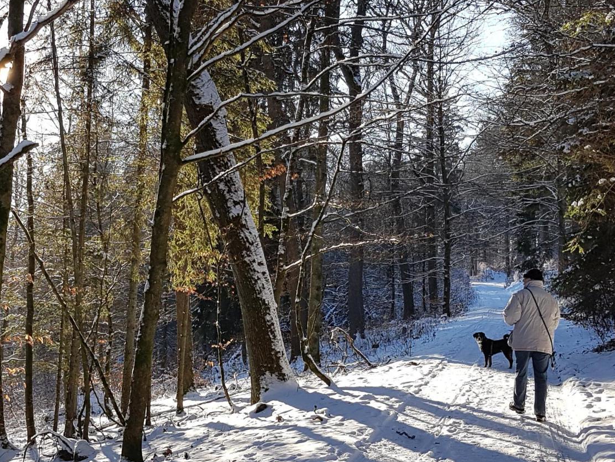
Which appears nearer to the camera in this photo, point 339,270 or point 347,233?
point 347,233

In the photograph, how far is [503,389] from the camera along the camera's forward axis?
7.43 metres

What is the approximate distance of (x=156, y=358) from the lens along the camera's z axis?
31294 mm

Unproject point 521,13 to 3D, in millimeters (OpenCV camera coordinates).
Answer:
(4314, -4393, 8834)

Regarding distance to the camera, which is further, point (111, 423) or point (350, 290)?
point (350, 290)

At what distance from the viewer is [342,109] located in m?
3.70

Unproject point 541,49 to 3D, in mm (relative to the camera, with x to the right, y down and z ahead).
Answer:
(5552, -4305, 10412)

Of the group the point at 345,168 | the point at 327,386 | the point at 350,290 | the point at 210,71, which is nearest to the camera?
the point at 327,386

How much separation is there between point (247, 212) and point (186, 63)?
8.85 feet

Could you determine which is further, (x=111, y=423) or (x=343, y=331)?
(x=111, y=423)

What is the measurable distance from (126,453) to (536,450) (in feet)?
13.6

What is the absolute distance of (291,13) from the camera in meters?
5.93

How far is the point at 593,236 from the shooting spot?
10.5 meters

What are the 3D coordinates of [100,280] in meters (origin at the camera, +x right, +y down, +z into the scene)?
(-5.71, 1.35, 12.07)

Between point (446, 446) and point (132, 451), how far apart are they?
126 inches

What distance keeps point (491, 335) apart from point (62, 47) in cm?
1406

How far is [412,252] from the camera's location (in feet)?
99.7

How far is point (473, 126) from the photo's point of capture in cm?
1360

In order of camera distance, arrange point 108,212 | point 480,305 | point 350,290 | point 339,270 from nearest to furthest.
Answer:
point 108,212
point 350,290
point 480,305
point 339,270

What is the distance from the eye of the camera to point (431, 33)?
7403 millimetres

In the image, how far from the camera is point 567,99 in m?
8.30

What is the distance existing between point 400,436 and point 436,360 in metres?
5.61

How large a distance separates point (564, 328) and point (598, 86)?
9.85 meters
